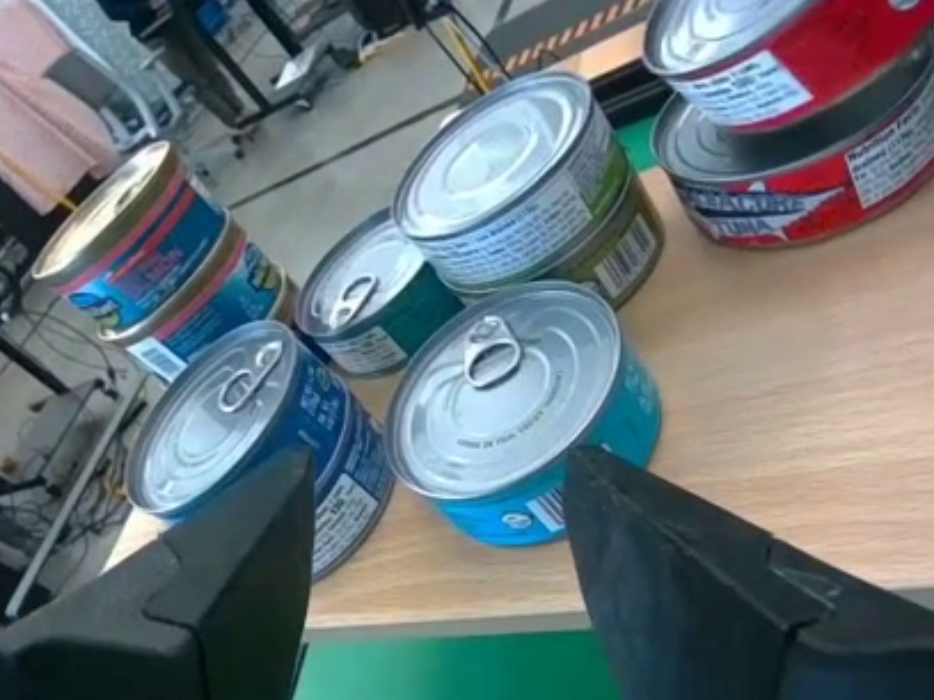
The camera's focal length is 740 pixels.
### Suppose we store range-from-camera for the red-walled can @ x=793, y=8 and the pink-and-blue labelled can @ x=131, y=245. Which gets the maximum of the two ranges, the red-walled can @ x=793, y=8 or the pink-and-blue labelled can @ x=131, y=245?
The pink-and-blue labelled can.

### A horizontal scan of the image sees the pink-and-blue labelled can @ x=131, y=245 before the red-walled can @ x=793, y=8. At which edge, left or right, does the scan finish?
Right.

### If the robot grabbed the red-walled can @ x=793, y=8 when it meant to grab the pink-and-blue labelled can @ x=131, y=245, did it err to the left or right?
Right.

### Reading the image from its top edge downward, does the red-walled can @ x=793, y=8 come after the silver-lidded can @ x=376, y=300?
No.

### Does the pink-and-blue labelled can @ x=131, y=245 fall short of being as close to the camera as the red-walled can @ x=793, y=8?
Yes.

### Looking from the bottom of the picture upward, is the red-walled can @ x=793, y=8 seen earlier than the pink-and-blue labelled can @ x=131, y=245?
No.

